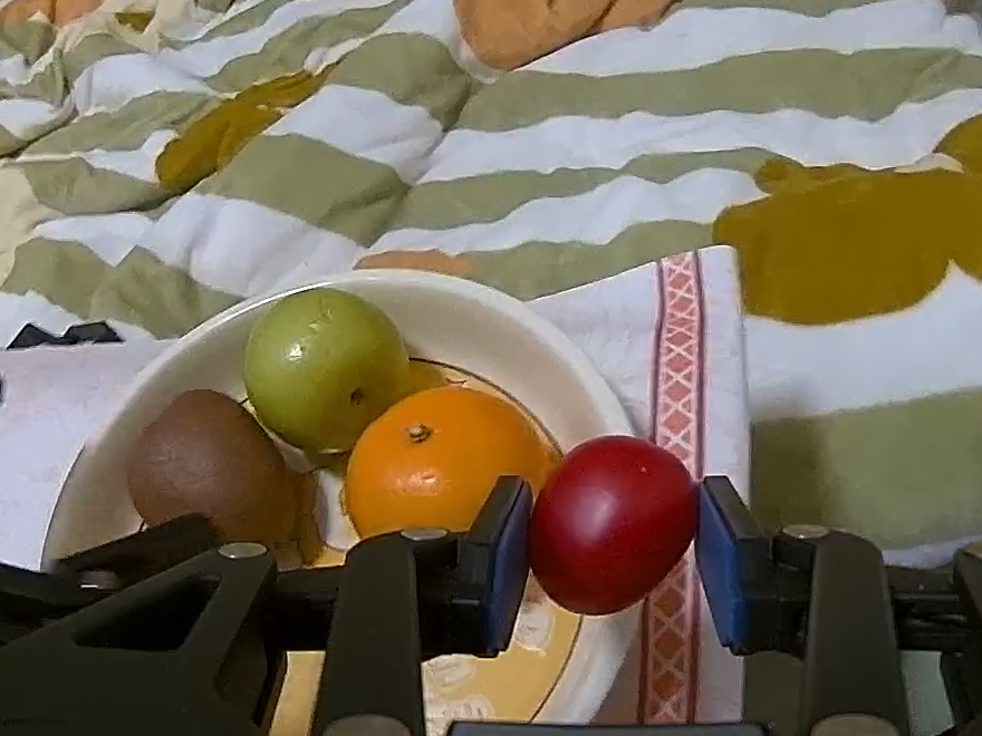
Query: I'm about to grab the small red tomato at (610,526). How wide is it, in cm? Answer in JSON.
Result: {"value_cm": 2.5}
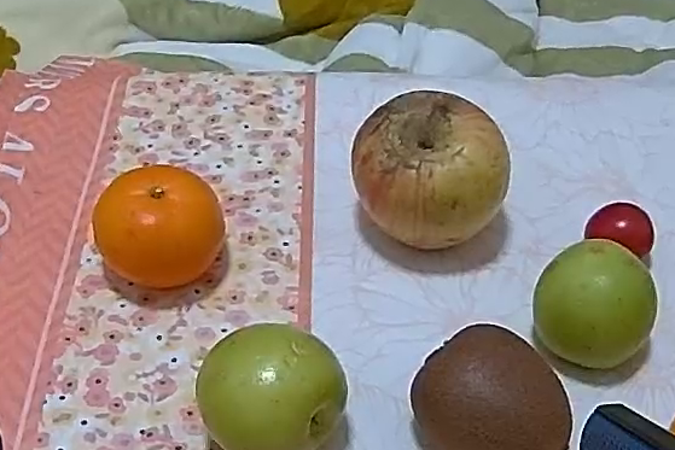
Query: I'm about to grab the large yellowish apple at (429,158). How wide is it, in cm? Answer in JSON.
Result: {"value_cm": 6.9}
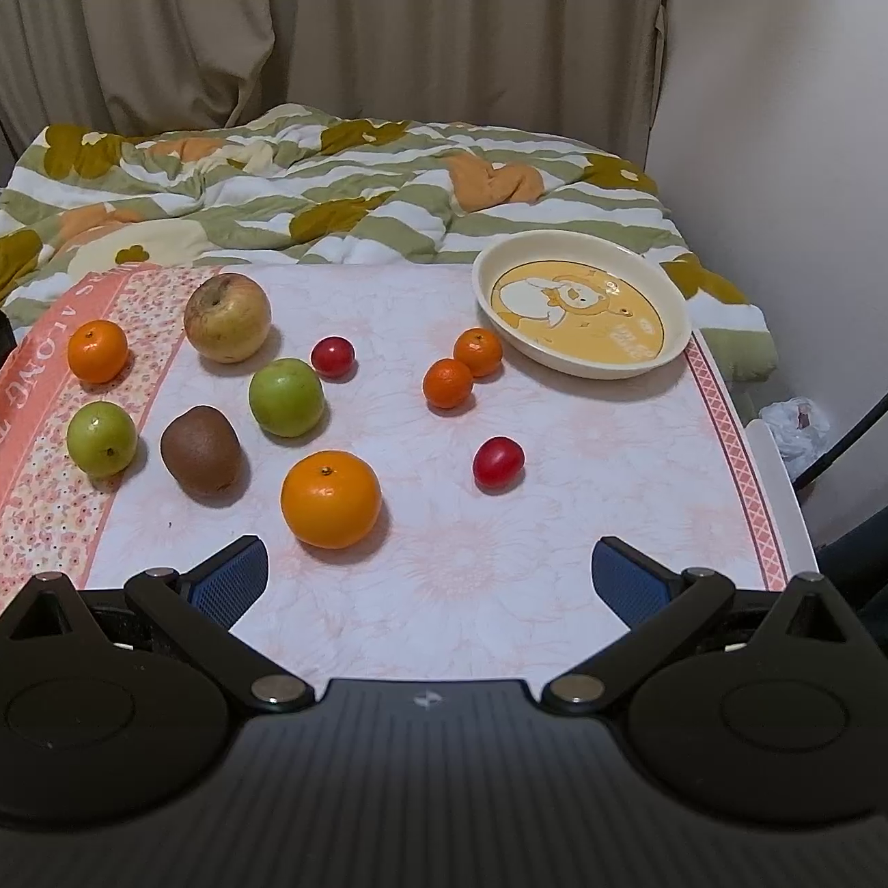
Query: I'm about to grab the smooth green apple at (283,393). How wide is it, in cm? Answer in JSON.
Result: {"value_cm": 5.1}
